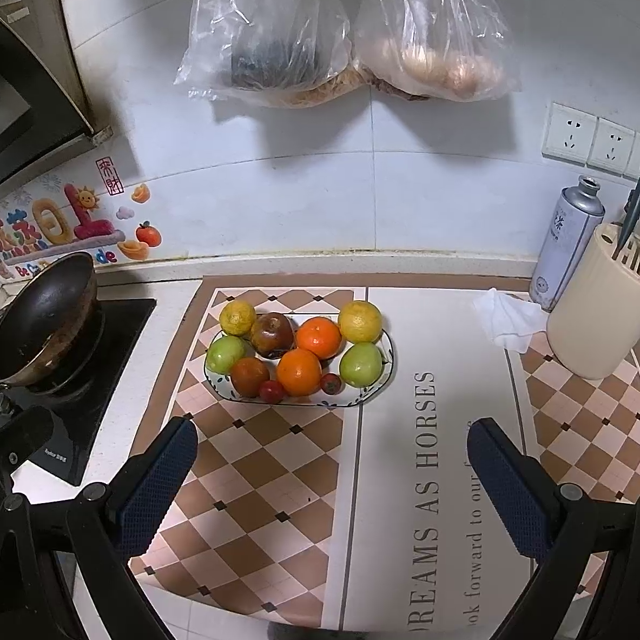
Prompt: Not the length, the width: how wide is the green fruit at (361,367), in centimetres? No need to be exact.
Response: 5 centimetres

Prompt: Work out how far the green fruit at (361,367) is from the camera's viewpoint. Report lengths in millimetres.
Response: 417 millimetres

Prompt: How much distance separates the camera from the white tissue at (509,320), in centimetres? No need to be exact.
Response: 49 centimetres

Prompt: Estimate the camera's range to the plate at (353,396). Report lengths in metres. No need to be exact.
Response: 0.43 metres

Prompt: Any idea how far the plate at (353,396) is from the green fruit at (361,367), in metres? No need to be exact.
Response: 0.04 metres

